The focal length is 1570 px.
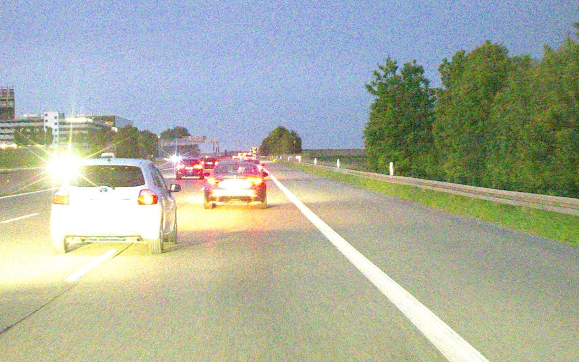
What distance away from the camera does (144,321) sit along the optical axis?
14.7 m

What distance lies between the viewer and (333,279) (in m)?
20.1

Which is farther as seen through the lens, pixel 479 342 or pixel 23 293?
pixel 23 293

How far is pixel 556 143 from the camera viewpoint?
44189mm

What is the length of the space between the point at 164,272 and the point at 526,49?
144 ft

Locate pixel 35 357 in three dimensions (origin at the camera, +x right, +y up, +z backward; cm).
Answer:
(-194, -134, -1198)

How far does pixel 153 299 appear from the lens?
17019 mm

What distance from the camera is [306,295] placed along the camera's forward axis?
1767 centimetres

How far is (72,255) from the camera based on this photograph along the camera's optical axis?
24.4 metres

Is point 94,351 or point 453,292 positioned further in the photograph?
point 453,292

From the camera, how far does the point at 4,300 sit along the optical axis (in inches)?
665

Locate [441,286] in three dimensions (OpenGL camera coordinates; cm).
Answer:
(181, -125, -1872)

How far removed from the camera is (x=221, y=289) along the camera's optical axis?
725 inches

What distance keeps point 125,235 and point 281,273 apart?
2.94m

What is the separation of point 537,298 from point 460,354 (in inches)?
201

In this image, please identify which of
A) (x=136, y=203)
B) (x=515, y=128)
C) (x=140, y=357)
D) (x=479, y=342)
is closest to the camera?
(x=140, y=357)

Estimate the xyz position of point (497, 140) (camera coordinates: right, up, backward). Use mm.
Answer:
(7592, 1484, -57575)

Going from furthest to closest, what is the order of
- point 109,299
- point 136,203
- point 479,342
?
point 136,203 > point 109,299 > point 479,342

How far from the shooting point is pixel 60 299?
55.6 feet

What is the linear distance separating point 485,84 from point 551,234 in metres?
31.6

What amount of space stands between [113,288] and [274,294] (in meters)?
2.03

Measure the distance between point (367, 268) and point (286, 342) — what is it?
870 centimetres

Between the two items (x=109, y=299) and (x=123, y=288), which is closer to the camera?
(x=109, y=299)
